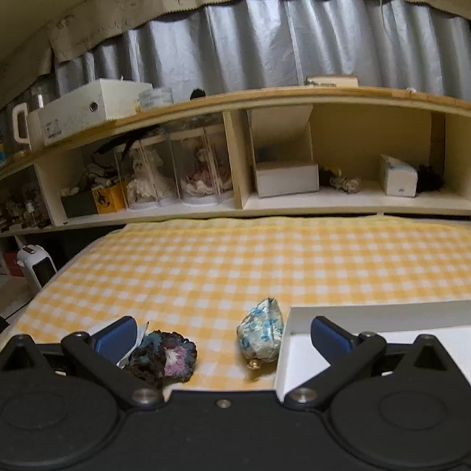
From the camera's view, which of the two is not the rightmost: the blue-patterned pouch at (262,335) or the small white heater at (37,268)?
the small white heater
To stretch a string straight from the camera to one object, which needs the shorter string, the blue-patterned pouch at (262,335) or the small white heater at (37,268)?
the blue-patterned pouch
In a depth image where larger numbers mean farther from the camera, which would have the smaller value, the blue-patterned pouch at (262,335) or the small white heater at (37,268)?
the blue-patterned pouch
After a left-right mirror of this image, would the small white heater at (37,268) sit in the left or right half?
right
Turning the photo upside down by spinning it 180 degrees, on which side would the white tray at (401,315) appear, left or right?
left
